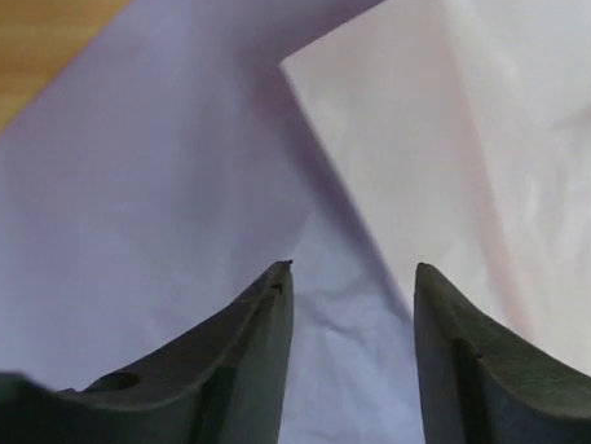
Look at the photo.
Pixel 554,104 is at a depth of 22.3 cm.
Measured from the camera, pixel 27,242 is 25.1 cm away.
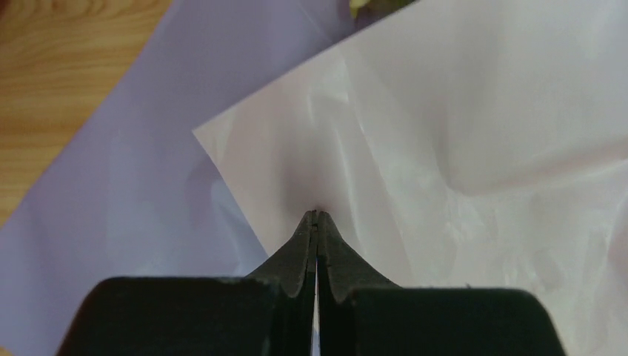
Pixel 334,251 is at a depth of 9.7 cm.
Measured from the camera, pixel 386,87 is 16.8 cm away.
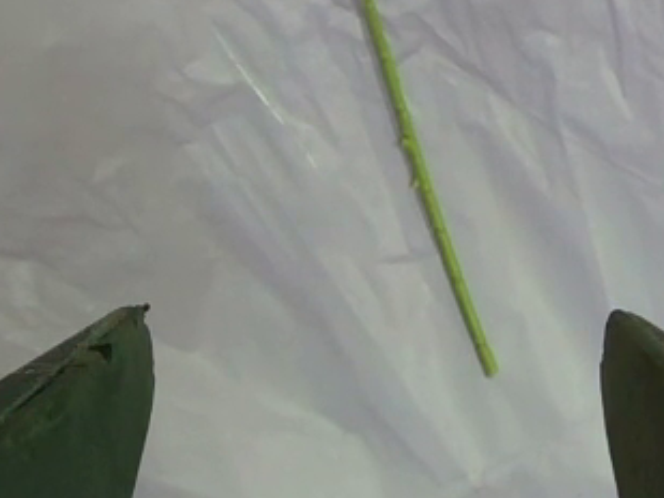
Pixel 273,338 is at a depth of 36.7 cm.
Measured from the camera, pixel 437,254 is 40.0 cm away.
